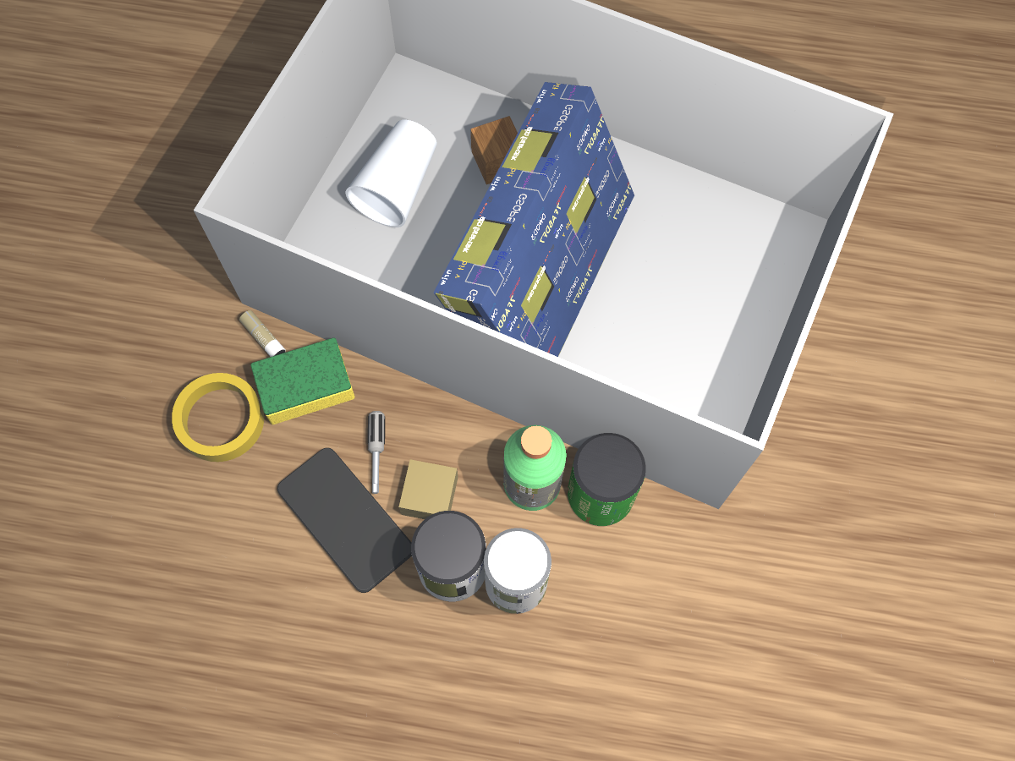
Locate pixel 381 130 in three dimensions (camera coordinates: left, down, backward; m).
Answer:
(0.159, -0.314, -1.381)

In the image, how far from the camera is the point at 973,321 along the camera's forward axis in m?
1.295

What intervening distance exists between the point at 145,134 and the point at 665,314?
0.686 m

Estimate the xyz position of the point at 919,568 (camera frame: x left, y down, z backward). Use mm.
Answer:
(-447, 204, -1190)

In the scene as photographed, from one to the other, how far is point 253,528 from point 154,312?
11.52 inches

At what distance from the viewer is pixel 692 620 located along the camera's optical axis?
1.169 metres

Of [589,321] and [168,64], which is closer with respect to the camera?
[589,321]

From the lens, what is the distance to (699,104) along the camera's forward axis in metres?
1.249

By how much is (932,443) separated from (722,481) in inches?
11.21

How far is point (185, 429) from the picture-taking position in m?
1.228

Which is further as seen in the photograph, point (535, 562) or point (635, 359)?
point (635, 359)

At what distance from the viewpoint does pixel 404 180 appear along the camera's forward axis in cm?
128.0

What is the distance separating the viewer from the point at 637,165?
1.365 metres

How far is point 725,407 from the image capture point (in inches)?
49.28

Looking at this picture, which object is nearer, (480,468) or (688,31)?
(480,468)

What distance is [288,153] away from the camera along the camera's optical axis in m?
1.234

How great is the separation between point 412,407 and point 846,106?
1.872ft

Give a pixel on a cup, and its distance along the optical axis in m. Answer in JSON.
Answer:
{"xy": [393, 174], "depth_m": 1.274}
